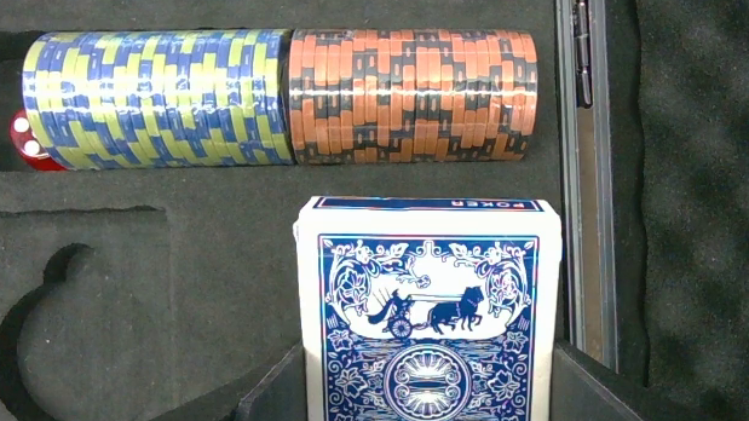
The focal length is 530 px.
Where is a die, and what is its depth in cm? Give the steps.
Location: (32, 151)
Edge pixels: (12, 119), (48, 171)
Size in pixels = √((48 - 12)² + (171 - 119)²) = 63 px
Actual size ≈ 1.8 cm
Depth = focal length · actual size / size in pixels = 530 · 1.8 / 63 = 15.1 cm
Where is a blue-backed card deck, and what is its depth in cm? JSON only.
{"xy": [427, 272], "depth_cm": 12.8}
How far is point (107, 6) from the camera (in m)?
0.154
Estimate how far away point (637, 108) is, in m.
0.166
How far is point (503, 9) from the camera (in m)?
0.162
